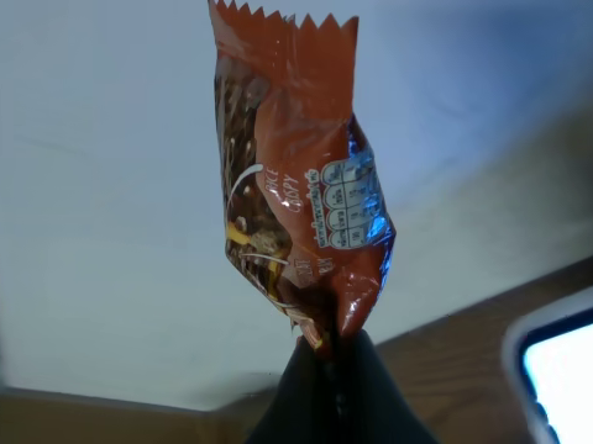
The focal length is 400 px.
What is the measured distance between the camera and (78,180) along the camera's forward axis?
23.2 centimetres

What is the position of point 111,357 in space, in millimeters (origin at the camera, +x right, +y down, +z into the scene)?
(-243, 180, 549)

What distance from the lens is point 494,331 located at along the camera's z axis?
0.942 ft

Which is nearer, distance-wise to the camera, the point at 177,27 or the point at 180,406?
the point at 177,27

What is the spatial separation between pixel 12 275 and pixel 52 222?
0.117 metres

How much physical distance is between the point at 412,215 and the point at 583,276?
0.130 m

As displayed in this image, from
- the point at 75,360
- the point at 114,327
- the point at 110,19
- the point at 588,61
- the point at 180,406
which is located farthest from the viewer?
the point at 180,406

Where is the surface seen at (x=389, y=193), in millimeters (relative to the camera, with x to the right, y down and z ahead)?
(48, -15, 202)

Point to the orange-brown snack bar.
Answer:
(299,185)

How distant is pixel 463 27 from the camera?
0.134m

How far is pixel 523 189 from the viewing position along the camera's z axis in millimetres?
192

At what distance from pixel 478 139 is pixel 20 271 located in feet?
1.162

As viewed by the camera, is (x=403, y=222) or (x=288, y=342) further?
(x=288, y=342)

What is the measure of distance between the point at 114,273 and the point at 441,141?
272mm

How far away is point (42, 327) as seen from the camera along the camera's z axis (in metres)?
0.457

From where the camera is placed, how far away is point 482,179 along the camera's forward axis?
188 mm

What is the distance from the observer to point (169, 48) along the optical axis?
16.5 cm

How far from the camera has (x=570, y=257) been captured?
0.243 meters
